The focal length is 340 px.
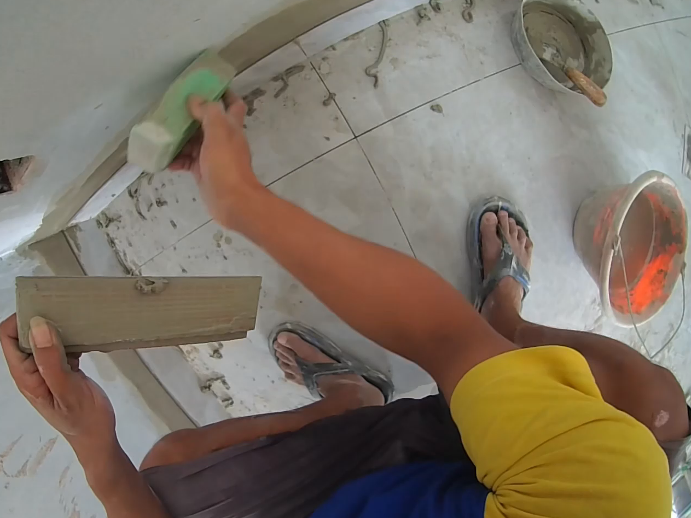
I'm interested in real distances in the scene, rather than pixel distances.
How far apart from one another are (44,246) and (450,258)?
2.371 ft

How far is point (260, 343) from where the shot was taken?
63.4 centimetres

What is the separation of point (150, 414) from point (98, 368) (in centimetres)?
13.5

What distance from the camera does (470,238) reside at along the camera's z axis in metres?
0.529

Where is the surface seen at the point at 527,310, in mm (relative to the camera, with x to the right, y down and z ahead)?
(366, 99, 595)

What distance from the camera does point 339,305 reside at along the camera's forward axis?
0.311 metres

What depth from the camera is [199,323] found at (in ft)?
0.807

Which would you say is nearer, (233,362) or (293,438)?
(293,438)

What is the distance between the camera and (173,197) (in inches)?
21.58

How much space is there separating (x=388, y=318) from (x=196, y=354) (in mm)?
537

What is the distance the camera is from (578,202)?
1.676 feet

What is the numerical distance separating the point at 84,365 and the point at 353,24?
2.314 ft

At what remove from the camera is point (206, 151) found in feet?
0.834

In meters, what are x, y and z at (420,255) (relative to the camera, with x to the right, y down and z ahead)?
(0.127, -0.006, 0.560)

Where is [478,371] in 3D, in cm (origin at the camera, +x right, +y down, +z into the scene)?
(10.2, 8.2, 22.9)

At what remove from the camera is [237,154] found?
0.848 ft

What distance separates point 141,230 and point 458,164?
0.595 m

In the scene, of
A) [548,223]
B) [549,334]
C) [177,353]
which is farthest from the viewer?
[177,353]

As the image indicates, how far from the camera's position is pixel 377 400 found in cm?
59.0

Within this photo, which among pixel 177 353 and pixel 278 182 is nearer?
pixel 278 182

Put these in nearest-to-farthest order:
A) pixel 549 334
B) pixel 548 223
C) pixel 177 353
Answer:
pixel 549 334 < pixel 548 223 < pixel 177 353

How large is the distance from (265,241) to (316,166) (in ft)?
0.886
